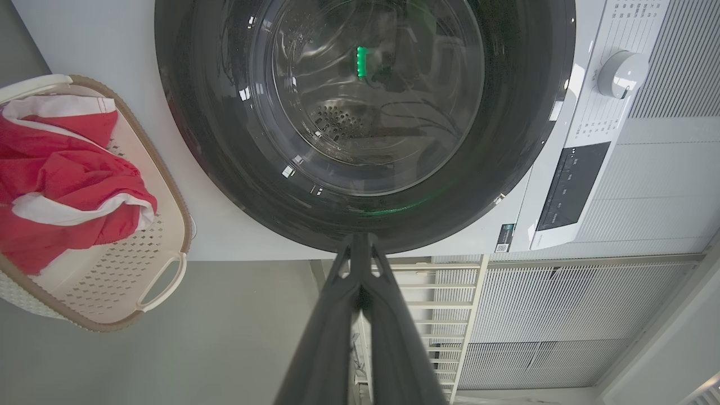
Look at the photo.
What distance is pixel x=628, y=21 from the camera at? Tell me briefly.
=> 30.5 centimeters from the camera.
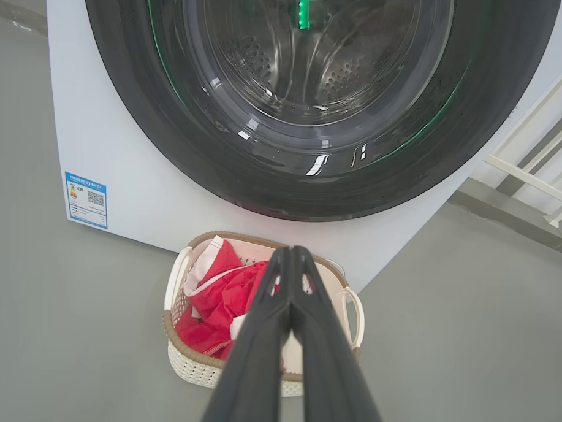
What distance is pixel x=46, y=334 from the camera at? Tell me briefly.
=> 40.0 centimeters from the camera.
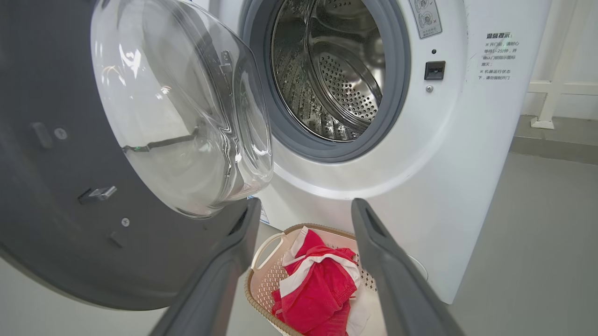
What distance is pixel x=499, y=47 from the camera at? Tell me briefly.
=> 22.4 centimeters from the camera.
